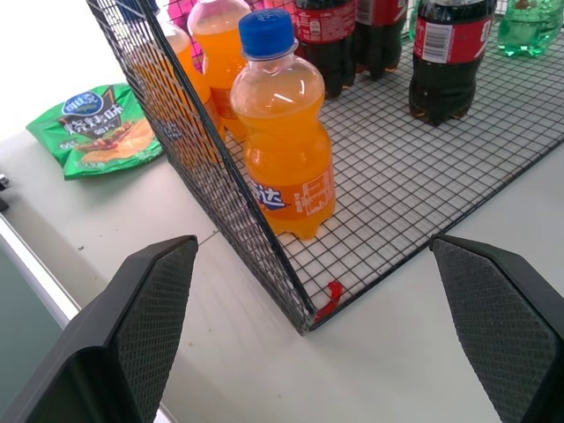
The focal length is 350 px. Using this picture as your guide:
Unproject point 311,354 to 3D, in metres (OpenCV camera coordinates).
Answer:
(0.020, 0.087, 0.217)

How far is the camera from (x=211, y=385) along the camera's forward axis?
216 millimetres

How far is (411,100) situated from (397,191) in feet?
0.37

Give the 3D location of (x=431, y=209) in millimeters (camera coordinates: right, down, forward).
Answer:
(120, -6, 276)

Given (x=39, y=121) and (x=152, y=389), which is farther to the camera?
(x=39, y=121)

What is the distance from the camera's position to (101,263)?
30.1 centimetres

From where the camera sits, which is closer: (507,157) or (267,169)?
(267,169)

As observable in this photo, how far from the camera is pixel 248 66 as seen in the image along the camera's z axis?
0.20m

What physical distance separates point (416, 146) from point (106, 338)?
1.072 ft

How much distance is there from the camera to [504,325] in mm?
71

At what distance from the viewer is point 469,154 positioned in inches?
12.17

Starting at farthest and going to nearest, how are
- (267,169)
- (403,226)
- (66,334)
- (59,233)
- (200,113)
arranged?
(59,233)
(403,226)
(267,169)
(200,113)
(66,334)

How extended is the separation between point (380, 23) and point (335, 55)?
59mm

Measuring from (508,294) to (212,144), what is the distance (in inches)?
4.92

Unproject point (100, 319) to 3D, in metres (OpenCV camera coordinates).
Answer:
(-0.032, 0.019, 0.062)

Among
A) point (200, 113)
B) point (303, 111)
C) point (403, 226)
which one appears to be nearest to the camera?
point (200, 113)

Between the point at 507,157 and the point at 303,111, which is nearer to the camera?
the point at 303,111

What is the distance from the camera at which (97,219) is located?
339 mm

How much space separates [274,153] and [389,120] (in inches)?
7.66

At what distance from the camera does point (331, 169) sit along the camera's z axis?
25.1 centimetres

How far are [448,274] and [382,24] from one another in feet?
1.17

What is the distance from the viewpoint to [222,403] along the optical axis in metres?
0.21

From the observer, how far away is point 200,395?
0.699ft
